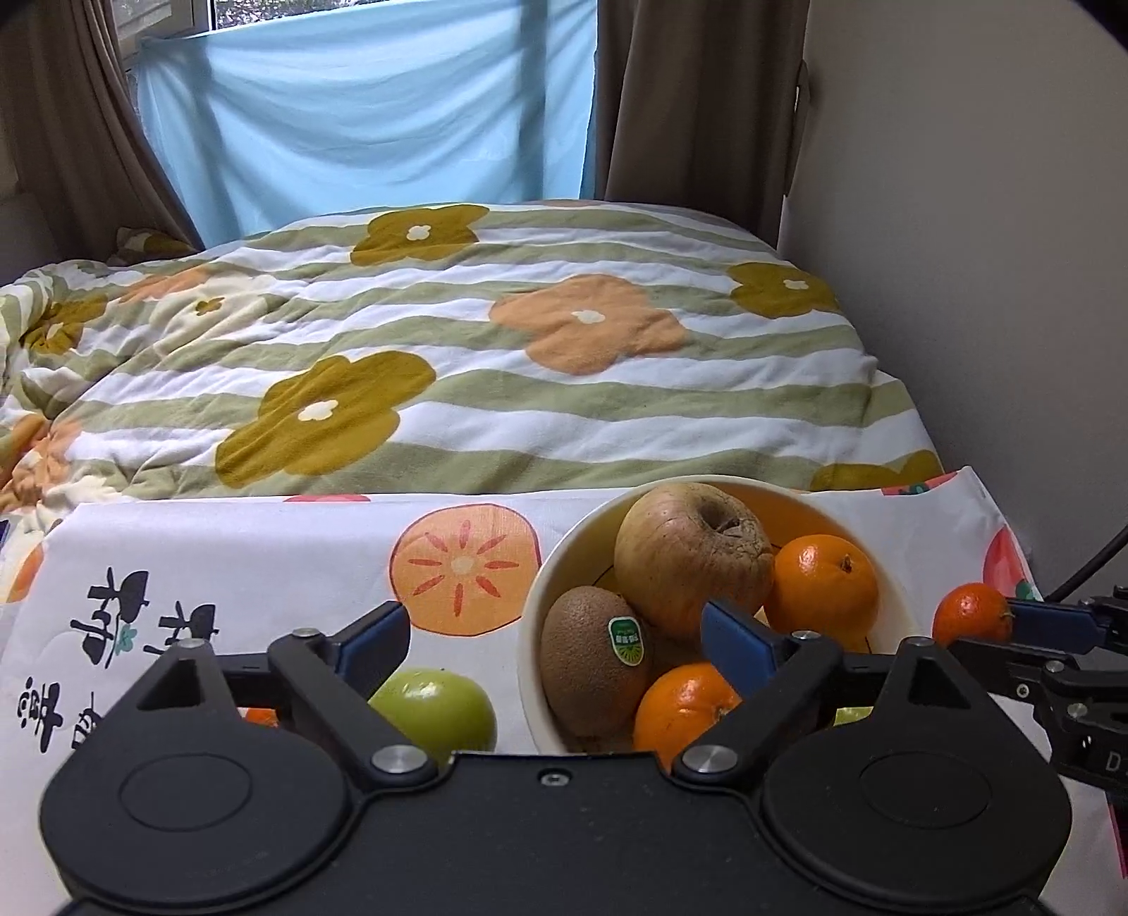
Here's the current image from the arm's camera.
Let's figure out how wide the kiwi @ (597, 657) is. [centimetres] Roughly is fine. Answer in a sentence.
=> The kiwi @ (597, 657) is approximately 5 cm in width.
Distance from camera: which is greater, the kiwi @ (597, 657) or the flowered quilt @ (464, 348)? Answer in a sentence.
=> Looking at the kiwi @ (597, 657) and the flowered quilt @ (464, 348), the one further back is the flowered quilt.
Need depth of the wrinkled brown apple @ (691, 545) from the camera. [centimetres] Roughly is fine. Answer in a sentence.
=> The range from the camera to the wrinkled brown apple @ (691, 545) is 20 cm.
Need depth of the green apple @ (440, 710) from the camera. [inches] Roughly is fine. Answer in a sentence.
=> The range from the camera to the green apple @ (440, 710) is 7 in.
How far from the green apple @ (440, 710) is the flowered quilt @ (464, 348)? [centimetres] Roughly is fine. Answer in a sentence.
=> The segment joining the flowered quilt @ (464, 348) and the green apple @ (440, 710) has a length of 59 cm.
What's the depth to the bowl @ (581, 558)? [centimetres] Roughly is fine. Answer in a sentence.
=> The bowl @ (581, 558) sits 25 cm from the camera.
